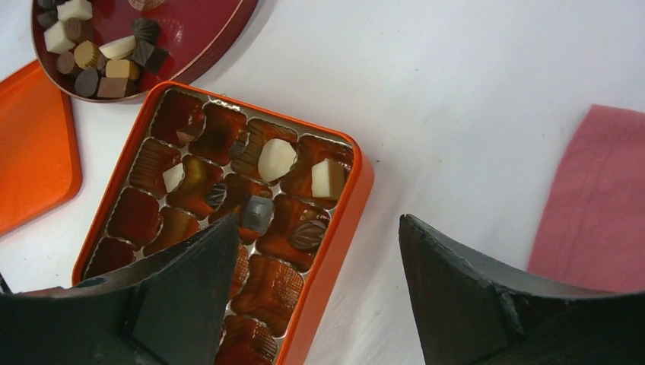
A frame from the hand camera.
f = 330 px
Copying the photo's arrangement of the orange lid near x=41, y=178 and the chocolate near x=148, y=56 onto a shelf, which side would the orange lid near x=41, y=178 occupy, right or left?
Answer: left
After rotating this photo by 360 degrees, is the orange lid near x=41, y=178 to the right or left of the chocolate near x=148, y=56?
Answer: left
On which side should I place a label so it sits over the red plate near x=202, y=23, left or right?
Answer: left
